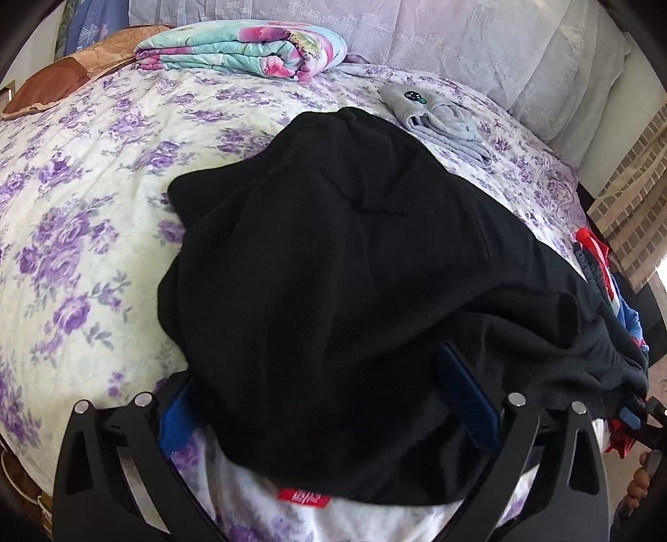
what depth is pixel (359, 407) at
83 millimetres
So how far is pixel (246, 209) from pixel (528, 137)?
1002 millimetres
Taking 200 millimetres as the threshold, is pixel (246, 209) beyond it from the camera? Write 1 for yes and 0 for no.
0
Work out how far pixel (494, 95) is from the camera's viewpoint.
561 millimetres
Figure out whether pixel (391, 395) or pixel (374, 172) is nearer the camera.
pixel (391, 395)
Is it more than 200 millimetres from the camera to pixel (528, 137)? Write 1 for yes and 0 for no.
1
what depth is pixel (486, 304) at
130 millimetres
